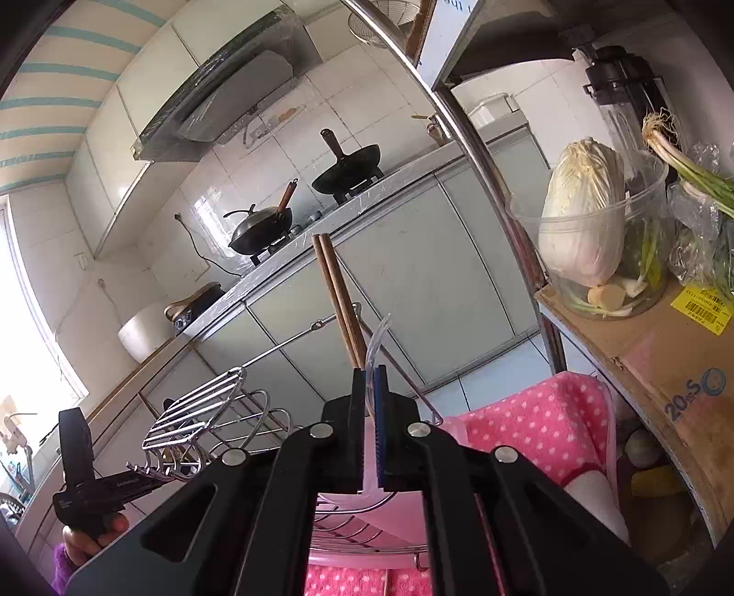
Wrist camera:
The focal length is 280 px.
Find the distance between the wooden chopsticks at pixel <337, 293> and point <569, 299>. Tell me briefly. roughly 338 mm
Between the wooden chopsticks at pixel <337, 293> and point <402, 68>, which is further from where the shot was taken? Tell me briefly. Point <402, 68> lies farther out.
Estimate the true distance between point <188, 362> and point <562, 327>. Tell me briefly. My estimate is 1268 mm.
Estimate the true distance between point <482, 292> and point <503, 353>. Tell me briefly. 291 mm or so.
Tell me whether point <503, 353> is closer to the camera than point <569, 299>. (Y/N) N
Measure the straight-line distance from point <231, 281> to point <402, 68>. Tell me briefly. About 1518 mm apart.
